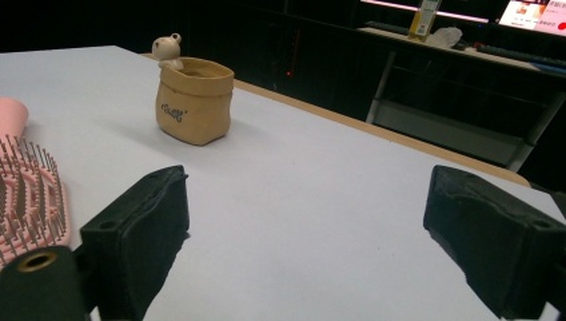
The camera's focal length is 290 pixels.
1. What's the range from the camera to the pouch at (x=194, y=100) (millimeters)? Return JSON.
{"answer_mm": 293}
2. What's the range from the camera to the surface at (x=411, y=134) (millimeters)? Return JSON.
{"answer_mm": 1675}
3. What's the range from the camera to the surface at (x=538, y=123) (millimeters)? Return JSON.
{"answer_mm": 1366}
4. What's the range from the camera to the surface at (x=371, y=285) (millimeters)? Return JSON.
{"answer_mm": 200}
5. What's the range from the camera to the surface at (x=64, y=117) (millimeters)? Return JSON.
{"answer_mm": 325}
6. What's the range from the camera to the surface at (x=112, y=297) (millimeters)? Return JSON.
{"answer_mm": 63}
